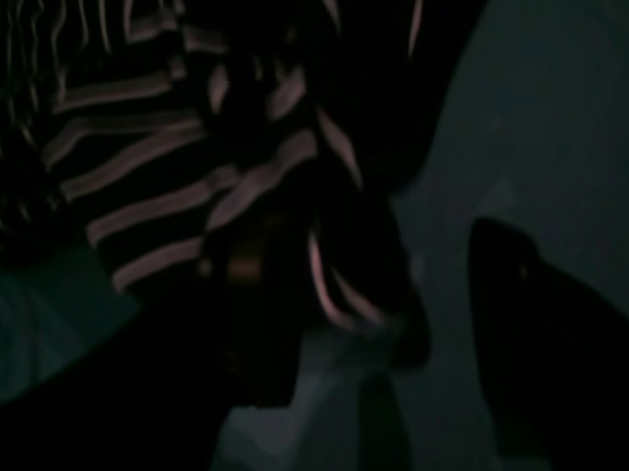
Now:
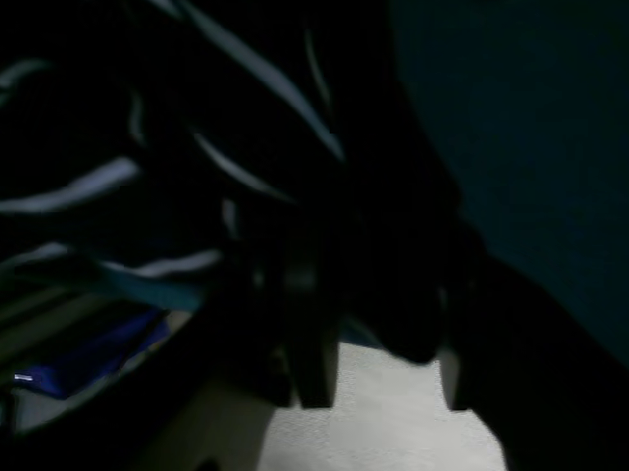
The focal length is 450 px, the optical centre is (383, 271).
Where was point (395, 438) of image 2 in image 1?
out of view
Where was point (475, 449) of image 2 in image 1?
out of view
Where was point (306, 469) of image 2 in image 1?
out of view
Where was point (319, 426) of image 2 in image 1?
out of view
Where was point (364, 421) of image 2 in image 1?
out of view
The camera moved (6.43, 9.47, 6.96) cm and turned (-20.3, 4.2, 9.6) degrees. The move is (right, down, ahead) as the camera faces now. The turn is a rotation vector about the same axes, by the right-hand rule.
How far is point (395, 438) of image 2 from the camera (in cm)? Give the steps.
Same point in image 1: out of view, so can't triangulate
Estimated depth ~ 117.2 cm
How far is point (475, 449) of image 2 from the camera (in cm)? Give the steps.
Same point in image 1: out of view, so can't triangulate
Estimated depth ~ 108.4 cm
